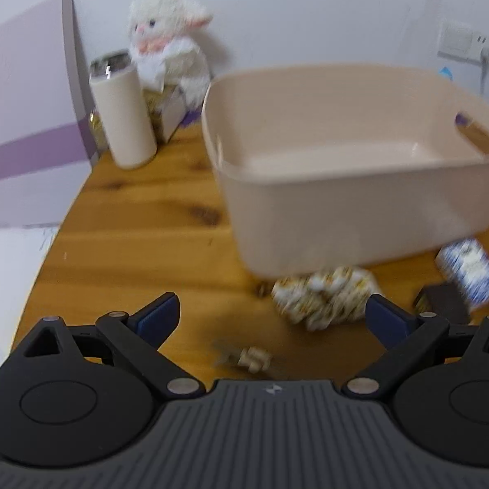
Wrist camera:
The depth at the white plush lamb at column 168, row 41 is 0.429 m.
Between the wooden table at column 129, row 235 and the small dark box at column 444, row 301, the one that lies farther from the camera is the wooden table.
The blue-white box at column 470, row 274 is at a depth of 0.227 m.
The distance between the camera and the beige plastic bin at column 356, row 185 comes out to 0.176 m.
